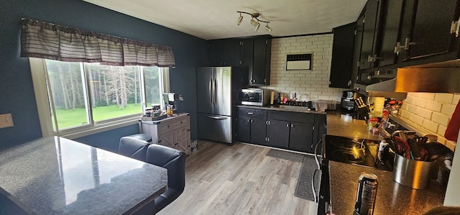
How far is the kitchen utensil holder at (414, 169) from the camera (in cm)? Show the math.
Edges: (393, 168), (431, 176)
True size ≈ 20.8 cm
Size in pixels = sqrt((431 - 393)^2 + (176 - 168)^2) = 39 px
Focal length ≈ 190 px
Distance from the camera = focal length * true size / size in pixels = 190 * 20.8 / 39 = 101.3 cm
